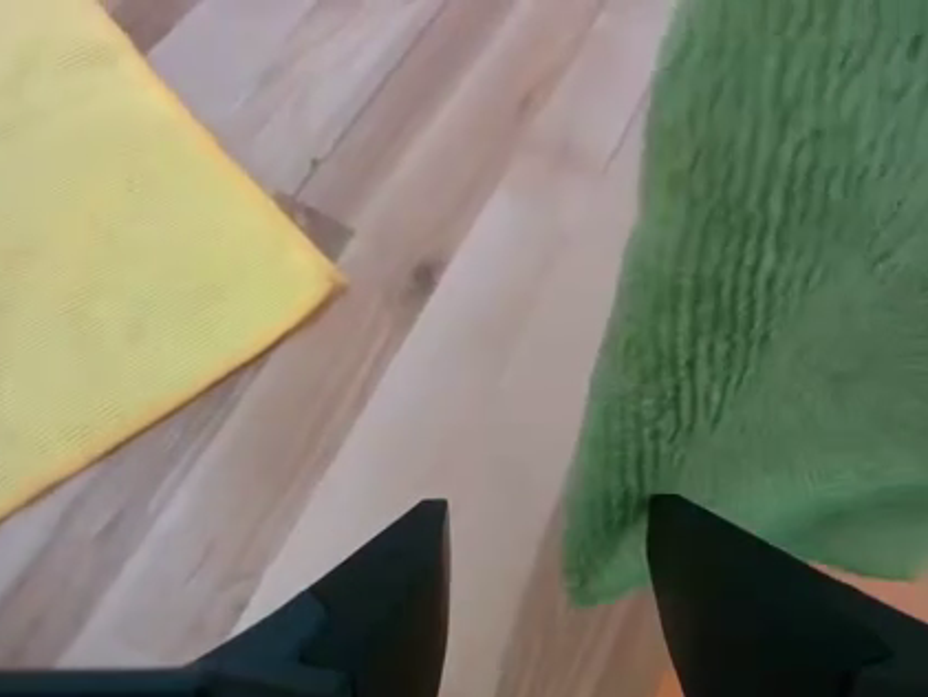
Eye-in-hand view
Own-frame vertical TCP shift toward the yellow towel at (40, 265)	up
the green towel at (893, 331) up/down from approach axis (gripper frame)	0.029 metres up
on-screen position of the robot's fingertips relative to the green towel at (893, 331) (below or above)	below
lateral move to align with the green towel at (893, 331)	0.052 metres right
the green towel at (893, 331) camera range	0.106 metres
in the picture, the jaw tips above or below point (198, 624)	above
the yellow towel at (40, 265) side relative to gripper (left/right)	left
